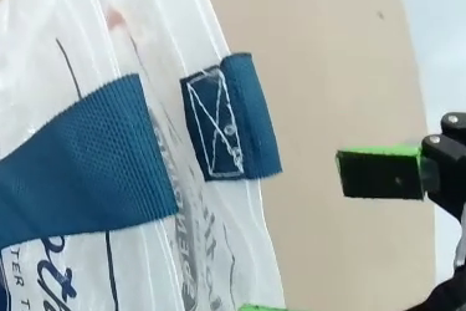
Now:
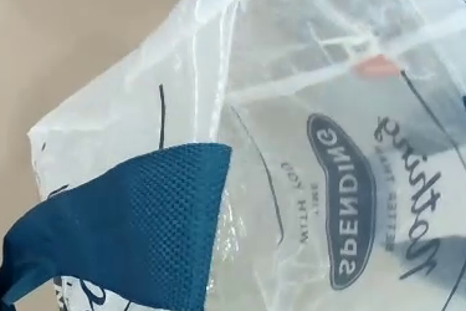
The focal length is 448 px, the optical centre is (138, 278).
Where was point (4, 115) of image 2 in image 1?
out of view
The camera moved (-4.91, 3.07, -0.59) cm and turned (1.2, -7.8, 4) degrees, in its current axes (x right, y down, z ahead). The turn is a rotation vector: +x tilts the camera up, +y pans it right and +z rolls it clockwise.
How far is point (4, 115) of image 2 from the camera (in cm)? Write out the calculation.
Same point in image 1: out of view, so can't triangulate
Depth ≈ 36.6 cm
